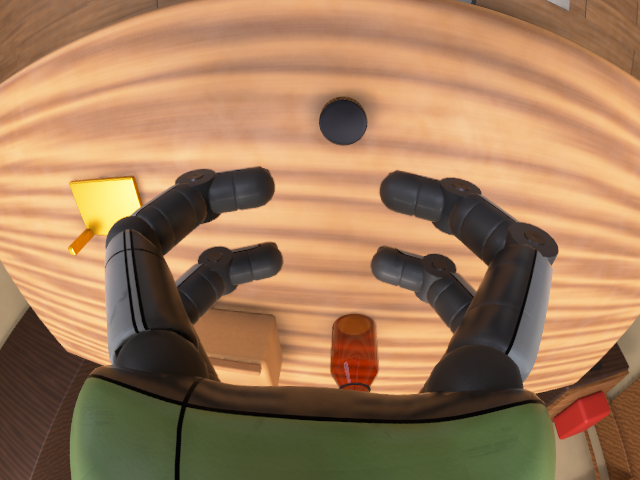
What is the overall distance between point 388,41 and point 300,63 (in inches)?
3.13

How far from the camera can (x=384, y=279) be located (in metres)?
0.125

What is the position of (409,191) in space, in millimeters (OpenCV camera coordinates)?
(31, -17, 99)

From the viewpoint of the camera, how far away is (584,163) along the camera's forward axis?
0.244 meters

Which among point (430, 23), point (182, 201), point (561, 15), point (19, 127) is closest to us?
point (182, 201)

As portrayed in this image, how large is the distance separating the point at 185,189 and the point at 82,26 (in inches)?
56.51

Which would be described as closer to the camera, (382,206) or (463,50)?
(463,50)

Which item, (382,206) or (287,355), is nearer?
(382,206)

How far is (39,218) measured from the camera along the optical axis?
0.351 metres

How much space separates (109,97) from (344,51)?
0.256 m

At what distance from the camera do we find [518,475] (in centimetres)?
2.2

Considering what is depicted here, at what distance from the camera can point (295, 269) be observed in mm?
367

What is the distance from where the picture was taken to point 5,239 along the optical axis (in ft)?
1.301

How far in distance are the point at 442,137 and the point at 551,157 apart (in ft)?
0.463

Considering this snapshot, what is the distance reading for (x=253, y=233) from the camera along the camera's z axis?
1.111 ft

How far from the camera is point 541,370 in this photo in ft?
1.729

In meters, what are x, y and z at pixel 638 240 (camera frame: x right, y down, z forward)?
(0.552, 0.001, 0.293)

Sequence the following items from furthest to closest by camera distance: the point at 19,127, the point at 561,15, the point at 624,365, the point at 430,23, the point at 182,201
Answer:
the point at 624,365, the point at 561,15, the point at 19,127, the point at 430,23, the point at 182,201

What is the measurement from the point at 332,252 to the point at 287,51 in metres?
0.224

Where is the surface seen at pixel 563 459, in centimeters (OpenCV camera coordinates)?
(192.7, 173.7, 127.1)

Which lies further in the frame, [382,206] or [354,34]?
[382,206]

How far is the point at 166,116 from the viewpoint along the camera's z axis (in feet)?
0.844

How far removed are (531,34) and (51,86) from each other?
0.543 m
